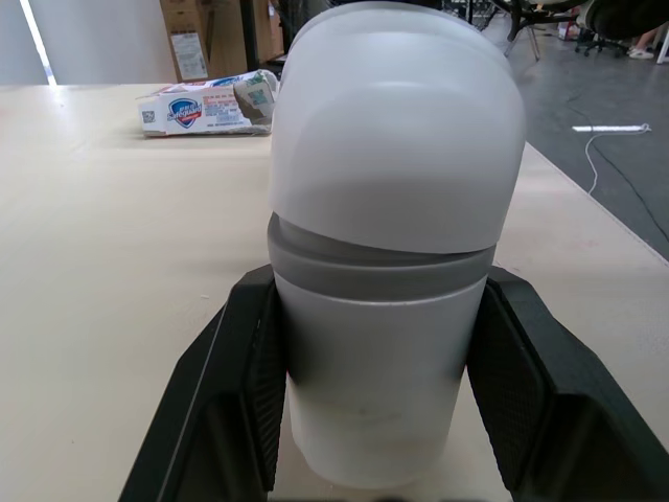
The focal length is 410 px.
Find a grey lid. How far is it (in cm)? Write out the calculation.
Position in the image: (324, 266)
Opposite edges: (269, 250), (475, 281)
Size in pixels = √((475 − 269)² + (281 − 250)²) = 208 px
Actual size ≈ 3.6 cm
Depth = focal length × actual size / size in pixels = 410 × 3.6 / 208 = 7.1 cm
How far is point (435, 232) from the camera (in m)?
0.063
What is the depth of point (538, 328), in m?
0.066
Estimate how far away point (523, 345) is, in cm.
6.5
